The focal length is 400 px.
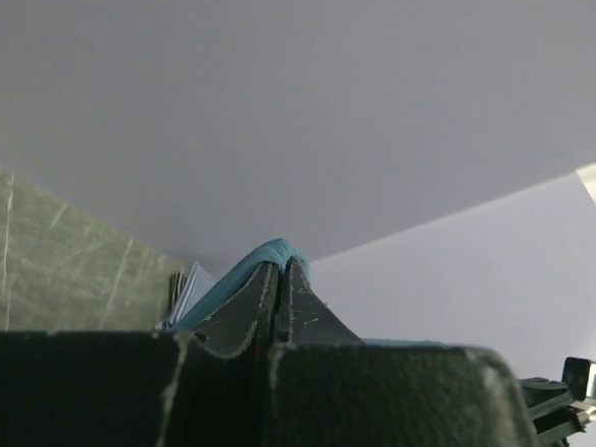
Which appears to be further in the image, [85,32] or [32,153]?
[32,153]

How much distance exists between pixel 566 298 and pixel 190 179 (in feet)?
2.433

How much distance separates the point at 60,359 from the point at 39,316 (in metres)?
0.630

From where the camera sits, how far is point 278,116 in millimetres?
568

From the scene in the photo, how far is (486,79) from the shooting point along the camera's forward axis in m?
0.571

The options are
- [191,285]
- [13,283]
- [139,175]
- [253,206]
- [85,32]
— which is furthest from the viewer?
[191,285]

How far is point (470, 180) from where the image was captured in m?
0.793

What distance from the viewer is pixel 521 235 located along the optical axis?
0.839 meters

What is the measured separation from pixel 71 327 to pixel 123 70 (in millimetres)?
383

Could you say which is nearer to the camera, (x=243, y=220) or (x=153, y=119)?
(x=153, y=119)

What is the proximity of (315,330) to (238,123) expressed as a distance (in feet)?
1.713

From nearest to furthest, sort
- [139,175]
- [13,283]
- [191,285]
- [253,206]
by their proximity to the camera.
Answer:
1. [13,283]
2. [139,175]
3. [253,206]
4. [191,285]

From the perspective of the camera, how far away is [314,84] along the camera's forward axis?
52.9 centimetres

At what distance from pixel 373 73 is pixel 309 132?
12.9 cm

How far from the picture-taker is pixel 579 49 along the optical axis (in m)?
0.553

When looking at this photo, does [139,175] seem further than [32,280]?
Yes

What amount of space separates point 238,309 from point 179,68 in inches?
18.05

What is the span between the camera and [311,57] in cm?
49.3

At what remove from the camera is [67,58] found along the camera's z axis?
0.450m

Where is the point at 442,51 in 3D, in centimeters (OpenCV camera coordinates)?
(19.1, -22.8, 51.7)

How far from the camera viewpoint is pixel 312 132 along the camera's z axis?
606 millimetres

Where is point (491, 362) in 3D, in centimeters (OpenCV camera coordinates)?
(1.6, 1.2, 3.3)

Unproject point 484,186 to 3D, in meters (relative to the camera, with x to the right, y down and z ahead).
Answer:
(0.392, -0.078, 0.826)
